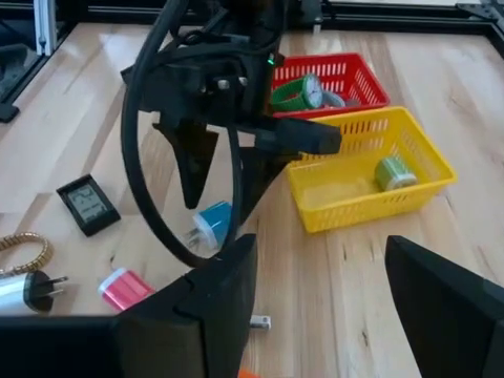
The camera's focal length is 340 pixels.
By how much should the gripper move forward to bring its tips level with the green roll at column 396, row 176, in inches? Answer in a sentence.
In the gripper's forward direction, the gap from the tips to the green roll at column 396, row 176 measures 9.1 in.
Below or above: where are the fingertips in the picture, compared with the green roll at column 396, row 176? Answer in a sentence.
The fingertips appear below the green roll at column 396, row 176 in the picture.
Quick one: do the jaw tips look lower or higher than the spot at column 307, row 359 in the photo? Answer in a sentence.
The jaw tips are higher in the photo.
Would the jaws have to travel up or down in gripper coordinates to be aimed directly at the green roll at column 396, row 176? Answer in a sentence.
In the end effector's frame, the vertical direction toward the green roll at column 396, row 176 is down.
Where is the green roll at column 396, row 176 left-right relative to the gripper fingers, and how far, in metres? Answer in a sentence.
Relative to the jaws, the side-to-side position of the green roll at column 396, row 176 is 0.096 m right.
